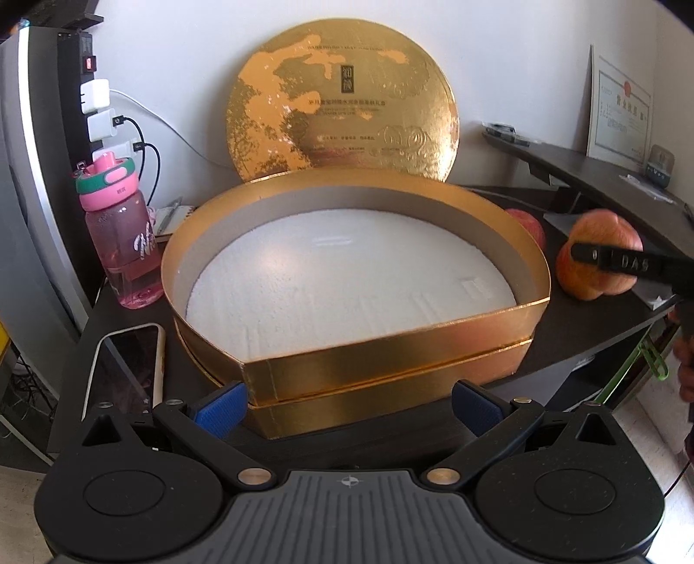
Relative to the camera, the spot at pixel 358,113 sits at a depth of 417 millimetres.
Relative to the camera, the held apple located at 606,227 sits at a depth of 201 millimetres.
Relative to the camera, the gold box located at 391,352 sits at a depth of 189 millimetres.
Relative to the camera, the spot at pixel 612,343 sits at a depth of 310 millimetres.
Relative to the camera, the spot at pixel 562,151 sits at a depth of 559 millimetres.
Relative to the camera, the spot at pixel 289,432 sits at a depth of 213 millimetres.
